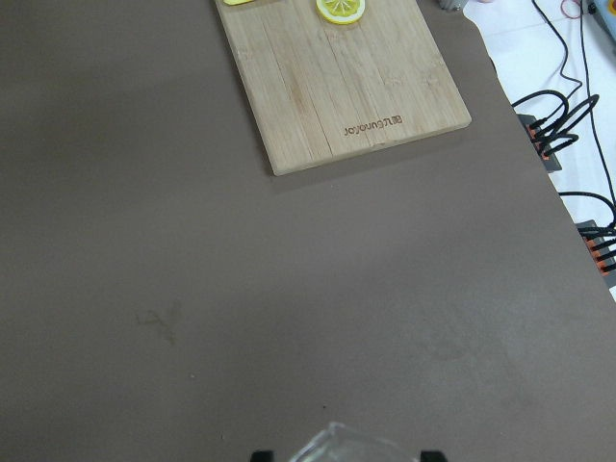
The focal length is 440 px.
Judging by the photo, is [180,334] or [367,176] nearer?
[180,334]

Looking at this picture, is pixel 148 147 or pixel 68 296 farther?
pixel 148 147

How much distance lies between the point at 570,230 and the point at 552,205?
34 mm

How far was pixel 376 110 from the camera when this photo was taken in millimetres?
498

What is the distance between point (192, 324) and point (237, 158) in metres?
0.178

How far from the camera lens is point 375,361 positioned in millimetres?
435

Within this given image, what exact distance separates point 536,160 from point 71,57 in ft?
1.773

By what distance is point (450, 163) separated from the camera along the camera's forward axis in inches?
20.13

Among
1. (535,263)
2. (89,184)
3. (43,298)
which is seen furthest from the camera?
(535,263)

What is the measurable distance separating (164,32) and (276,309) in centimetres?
33.9

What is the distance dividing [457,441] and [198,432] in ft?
0.796

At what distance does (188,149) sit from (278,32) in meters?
0.174

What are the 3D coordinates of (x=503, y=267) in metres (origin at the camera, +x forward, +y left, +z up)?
(0.483, -0.211, -0.041)

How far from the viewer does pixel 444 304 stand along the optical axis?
1.516 feet

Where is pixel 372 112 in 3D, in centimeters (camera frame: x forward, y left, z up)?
(49.7, -7.1, 13.1)

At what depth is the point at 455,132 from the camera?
524mm

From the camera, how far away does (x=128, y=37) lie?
1.637ft

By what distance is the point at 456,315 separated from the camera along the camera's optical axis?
460mm

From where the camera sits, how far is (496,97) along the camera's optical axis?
0.546m

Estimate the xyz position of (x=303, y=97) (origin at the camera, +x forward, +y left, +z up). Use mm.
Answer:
(490, 6, 145)

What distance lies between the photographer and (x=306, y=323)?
43.6cm

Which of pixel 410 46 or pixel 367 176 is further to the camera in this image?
pixel 410 46

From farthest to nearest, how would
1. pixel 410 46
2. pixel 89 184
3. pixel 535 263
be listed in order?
pixel 410 46, pixel 535 263, pixel 89 184
